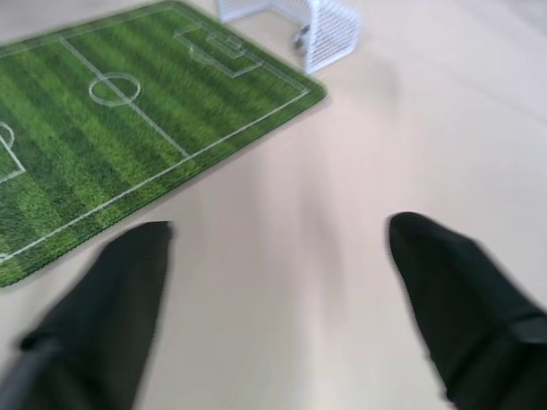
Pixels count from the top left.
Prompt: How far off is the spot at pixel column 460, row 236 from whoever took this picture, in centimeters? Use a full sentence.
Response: The camera is separated from the spot at pixel column 460, row 236 by 7.9 cm.

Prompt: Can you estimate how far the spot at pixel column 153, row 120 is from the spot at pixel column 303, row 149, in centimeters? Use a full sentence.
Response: The distance separating the spot at pixel column 303, row 149 and the spot at pixel column 153, row 120 is roughly 10.5 cm.

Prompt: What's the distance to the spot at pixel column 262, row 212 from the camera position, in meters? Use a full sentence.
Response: The estimated depth of the spot at pixel column 262, row 212 from the camera is 0.200 m.

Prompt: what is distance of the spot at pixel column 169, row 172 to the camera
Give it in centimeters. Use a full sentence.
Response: Relative to the camera, the spot at pixel column 169, row 172 sits at a depth of 21.3 cm.

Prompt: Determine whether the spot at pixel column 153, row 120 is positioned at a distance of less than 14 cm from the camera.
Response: No

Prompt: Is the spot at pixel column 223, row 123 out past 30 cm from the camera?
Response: No

